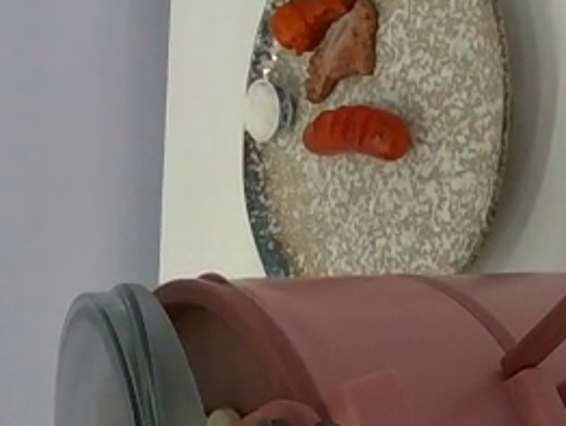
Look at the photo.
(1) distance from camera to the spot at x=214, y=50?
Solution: 73.8 centimeters
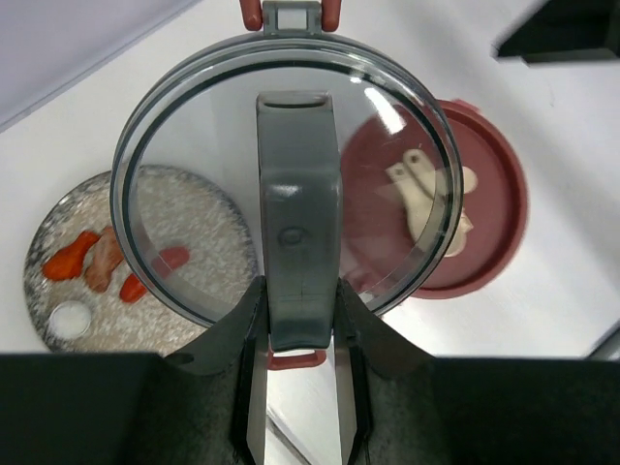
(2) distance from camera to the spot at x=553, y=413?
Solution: 3.0 centimeters
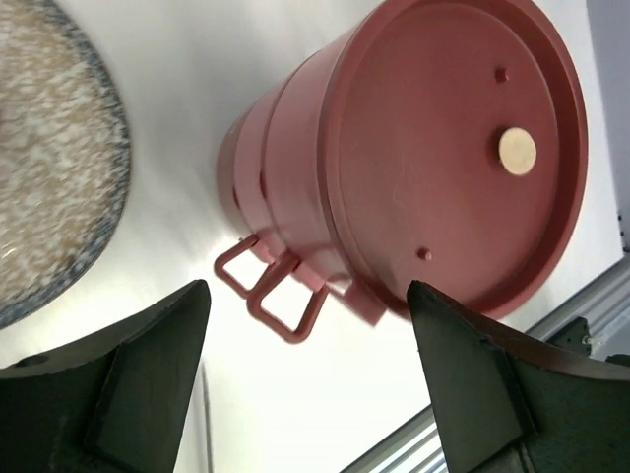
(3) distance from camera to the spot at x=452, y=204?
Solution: 16.9 centimeters
